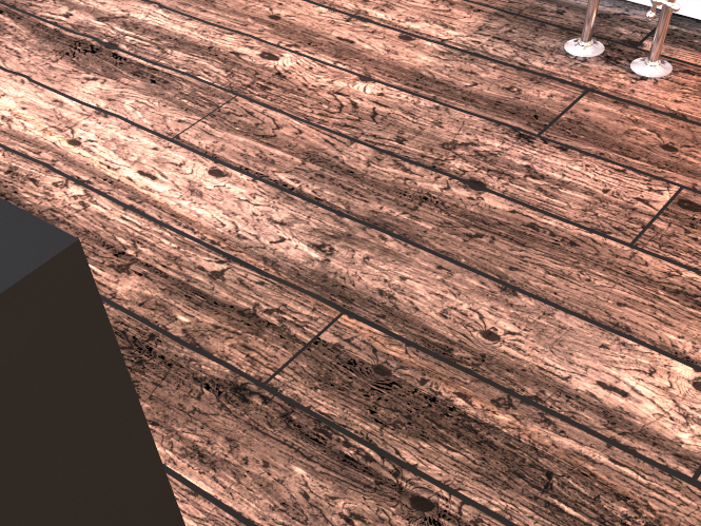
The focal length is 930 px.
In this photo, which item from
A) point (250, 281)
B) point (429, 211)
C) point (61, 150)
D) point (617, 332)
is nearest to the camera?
point (617, 332)

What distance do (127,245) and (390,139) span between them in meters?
0.58

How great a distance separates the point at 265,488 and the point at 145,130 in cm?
95

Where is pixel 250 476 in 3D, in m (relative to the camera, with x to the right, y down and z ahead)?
(-0.14, 0.31, 1.32)

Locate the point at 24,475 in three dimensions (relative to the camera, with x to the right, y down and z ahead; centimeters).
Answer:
(-18, 12, 51)

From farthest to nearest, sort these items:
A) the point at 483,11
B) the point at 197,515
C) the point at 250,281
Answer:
the point at 483,11, the point at 250,281, the point at 197,515

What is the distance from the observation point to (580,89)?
80.4 inches

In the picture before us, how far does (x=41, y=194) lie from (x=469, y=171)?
83cm

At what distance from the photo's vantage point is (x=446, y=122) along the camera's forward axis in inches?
77.2

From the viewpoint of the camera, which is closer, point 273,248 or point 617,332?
point 617,332

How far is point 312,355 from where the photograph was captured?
4.87 ft

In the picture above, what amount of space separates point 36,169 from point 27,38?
1.82ft

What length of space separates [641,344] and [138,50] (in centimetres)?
136

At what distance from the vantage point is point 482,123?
1955 mm

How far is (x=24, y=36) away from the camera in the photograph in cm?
229

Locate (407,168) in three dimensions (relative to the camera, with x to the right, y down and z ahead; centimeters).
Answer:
(11, -18, 185)

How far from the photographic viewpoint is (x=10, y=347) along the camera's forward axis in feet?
1.48

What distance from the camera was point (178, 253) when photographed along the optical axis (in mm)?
1676

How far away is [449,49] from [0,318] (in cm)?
186

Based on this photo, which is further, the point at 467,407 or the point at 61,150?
the point at 61,150

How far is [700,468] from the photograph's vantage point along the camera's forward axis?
131cm

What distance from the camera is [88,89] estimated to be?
2103 mm

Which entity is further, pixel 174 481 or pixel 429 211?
pixel 429 211
